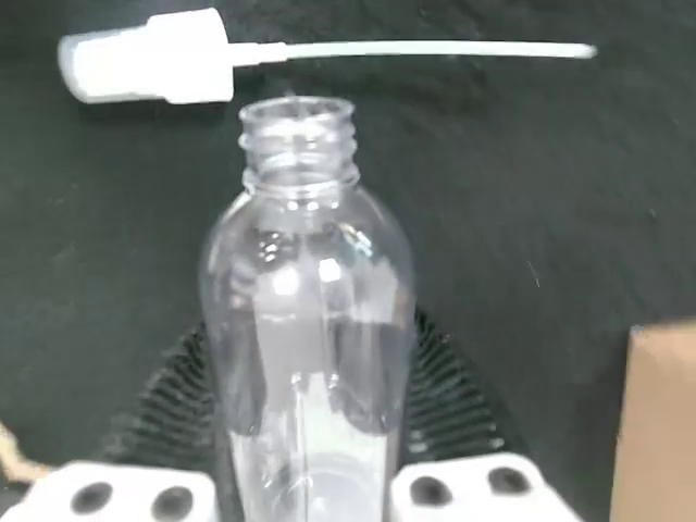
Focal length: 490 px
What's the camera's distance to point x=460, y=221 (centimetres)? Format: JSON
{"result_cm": 17}
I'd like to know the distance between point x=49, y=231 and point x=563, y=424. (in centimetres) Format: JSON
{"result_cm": 20}
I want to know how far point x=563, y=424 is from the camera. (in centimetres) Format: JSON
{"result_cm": 20}
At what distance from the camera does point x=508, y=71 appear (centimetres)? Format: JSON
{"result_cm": 16}
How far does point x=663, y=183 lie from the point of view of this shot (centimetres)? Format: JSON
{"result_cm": 18}
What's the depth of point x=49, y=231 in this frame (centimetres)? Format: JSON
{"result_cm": 16}
